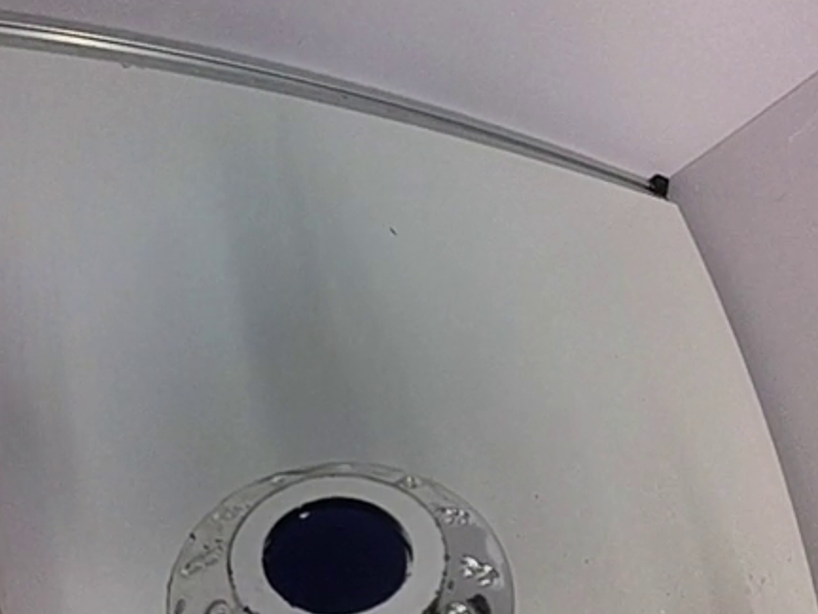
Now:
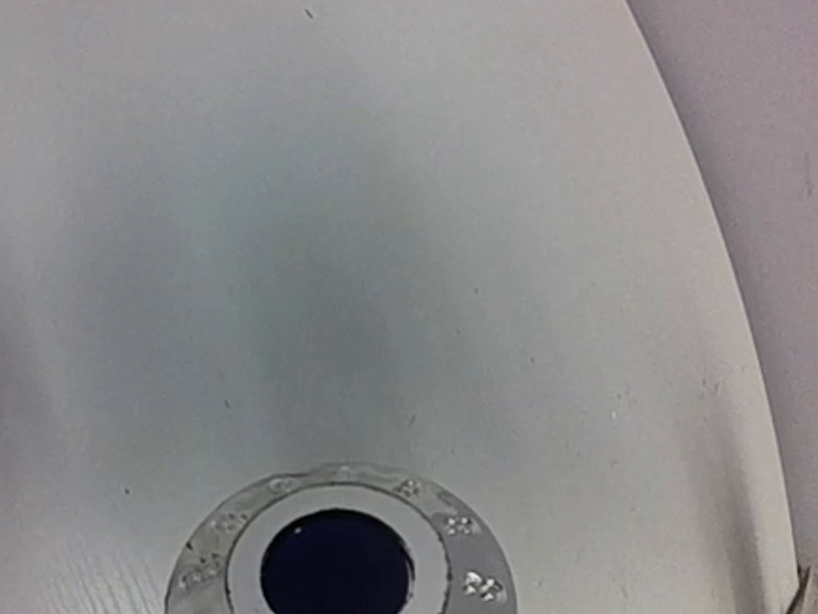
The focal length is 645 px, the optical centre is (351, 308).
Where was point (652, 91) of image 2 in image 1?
[701, 294]
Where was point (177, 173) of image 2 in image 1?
[270, 379]
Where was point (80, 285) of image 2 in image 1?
[178, 474]
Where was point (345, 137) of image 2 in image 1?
[421, 351]
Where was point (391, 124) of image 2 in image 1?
[462, 339]
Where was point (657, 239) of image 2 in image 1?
[706, 440]
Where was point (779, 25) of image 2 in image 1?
out of view
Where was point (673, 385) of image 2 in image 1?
[719, 579]
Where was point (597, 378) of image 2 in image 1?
[646, 575]
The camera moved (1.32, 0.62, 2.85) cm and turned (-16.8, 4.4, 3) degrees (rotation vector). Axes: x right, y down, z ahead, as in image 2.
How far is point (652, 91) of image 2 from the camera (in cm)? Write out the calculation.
Same point in image 1: (701, 294)
Lens distortion: too large to triangulate
Depth by eye ≈ 59.3 cm
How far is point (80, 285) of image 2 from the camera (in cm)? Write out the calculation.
Same point in image 1: (178, 474)
Lens distortion: too large to triangulate
Depth by eye ≈ 23.3 cm
